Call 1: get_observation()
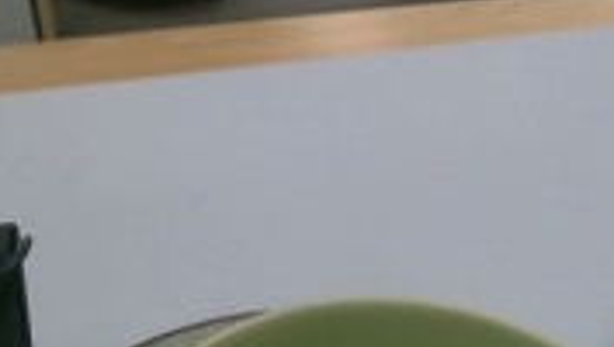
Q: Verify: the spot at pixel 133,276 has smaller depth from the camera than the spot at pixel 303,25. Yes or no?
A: yes
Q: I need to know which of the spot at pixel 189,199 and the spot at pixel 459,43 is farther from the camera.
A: The spot at pixel 459,43, by depth.
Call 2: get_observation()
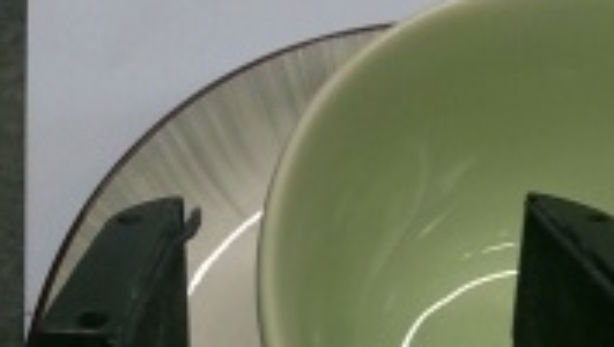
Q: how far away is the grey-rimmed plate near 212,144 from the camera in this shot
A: Close to 0.175m.
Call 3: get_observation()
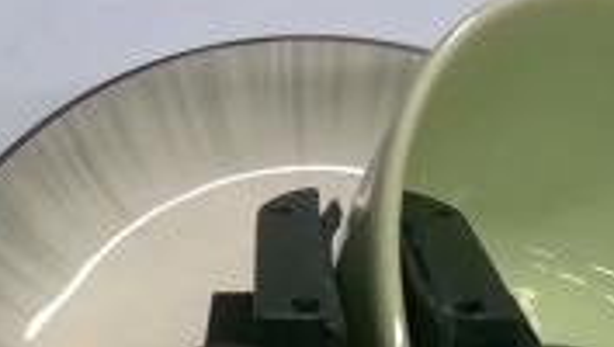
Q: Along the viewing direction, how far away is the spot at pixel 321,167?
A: Close to 0.197m.
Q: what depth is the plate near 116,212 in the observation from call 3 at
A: Depth: 0.176m.
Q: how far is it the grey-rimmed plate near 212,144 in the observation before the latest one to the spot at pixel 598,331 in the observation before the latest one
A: Around 0.111m, point to point.
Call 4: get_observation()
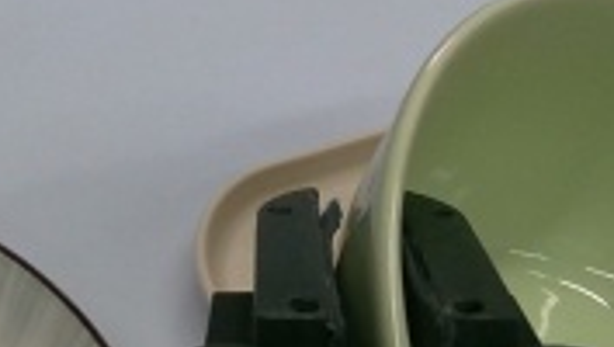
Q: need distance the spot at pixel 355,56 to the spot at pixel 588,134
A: I get 0.159m.
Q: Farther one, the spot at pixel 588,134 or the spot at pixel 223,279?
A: The spot at pixel 223,279 is further.
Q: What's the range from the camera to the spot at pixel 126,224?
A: That's 0.215m.
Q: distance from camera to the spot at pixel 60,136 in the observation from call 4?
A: Roughly 0.232m from the viewpoint.
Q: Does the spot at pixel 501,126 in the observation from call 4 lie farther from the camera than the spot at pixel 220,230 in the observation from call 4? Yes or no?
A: no
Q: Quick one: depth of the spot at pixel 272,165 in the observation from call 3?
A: The spot at pixel 272,165 in the observation from call 3 sits about 0.193m away.
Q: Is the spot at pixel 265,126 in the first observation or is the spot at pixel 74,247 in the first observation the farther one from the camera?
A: Farther: the spot at pixel 265,126 in the first observation
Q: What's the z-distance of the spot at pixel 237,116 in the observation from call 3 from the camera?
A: About 0.188m from the camera.
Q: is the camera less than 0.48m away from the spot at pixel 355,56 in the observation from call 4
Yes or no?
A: yes
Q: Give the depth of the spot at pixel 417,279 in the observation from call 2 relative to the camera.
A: Close to 0.160m.
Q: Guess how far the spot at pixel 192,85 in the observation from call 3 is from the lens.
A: 0.182m.
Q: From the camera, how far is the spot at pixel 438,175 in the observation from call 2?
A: 0.150m, roughly.
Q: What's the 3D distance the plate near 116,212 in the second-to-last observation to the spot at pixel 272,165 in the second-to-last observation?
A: Straight line: 0.041m.
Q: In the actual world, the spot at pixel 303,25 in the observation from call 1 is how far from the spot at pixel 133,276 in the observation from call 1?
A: Looks like 0.259m.
